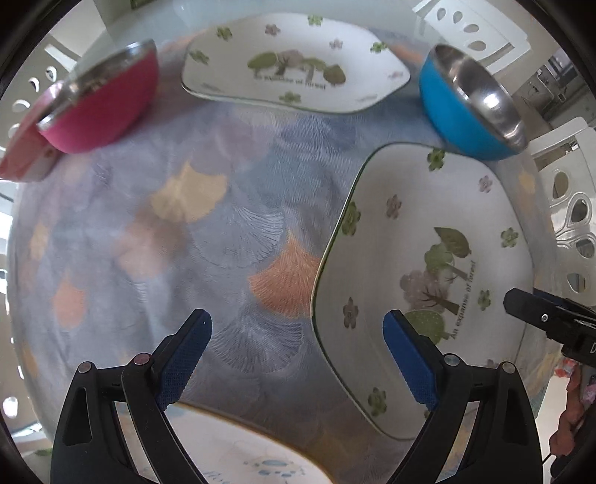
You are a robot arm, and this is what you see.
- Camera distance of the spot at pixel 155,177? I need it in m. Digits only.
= 0.118
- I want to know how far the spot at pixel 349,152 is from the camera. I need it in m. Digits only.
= 0.133
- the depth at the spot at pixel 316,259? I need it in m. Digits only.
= 0.121
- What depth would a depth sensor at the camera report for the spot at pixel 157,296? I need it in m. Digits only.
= 0.108
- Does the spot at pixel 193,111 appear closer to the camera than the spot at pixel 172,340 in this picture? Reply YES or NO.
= NO.
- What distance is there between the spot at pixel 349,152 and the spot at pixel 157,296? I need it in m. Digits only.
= 0.143
